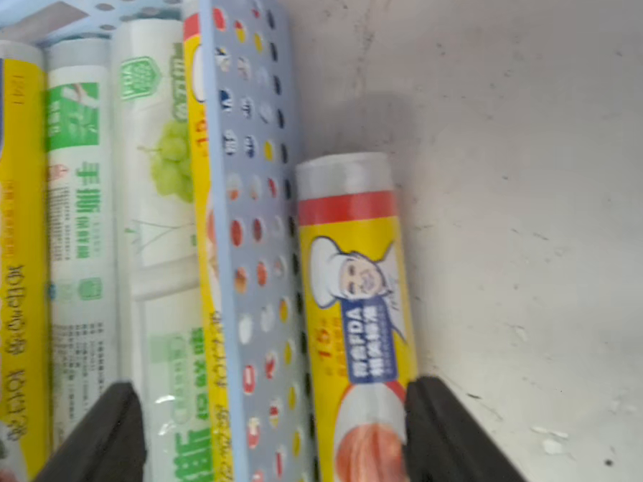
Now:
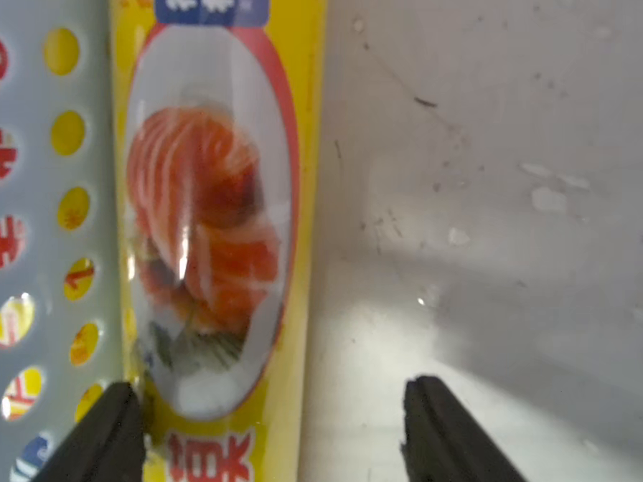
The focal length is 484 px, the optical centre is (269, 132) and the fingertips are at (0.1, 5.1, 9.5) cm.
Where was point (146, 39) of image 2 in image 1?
[345, 392]
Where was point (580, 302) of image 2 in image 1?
out of view
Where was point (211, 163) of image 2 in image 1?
[384, 452]
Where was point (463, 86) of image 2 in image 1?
[490, 385]
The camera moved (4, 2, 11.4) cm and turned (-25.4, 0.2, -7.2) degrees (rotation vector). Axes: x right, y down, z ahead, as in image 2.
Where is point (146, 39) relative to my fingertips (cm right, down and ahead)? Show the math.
Same point in image 1: (345, 392)
Lens distortion: small
With the camera's turn undone = (345, 392) rotated by (25.4, -0.2, 7.2) degrees = (318, 163)
Parallax in x = 318 − 146 = 172 px
Pixels from centre = 318 − 269 = 49 px
Depth = (focal length × move right − pixels from centre × move ahead) / parallax = (484 × 4 − 49 × 11.4) / 172 = (1936 − 558.6) / 172 = 1377.4 / 172 = 8.0 cm
Right of the camera = (x − centre x) × depth / focal length = (146 − 269) × 8.0 / 484 = -2.0 cm
Down from the camera = (y − centre y) × depth / focal length = (39 − 132) × 8.0 / 484 = -1.5 cm
Offset = (right, down, depth) − fingertips = (-2.0, -1.5, 8.0) − (0.1, 5.1, 9.5) = (-2.1, -6.6, -1.5) cm
Between the fingers? no
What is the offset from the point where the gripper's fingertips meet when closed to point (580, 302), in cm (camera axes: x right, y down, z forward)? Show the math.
Same point in image 1: out of view, so can't triangulate
Depth ≈ 9.1 cm
Right of the camera ≈ 5.9 cm
Down from the camera ≈ 3.0 cm
Offset = (right, down, depth) − fingertips = (5.9, 3.0, 9.1) − (0.1, 5.1, 9.5) = (5.8, -2.1, -0.4) cm
Between the fingers? no
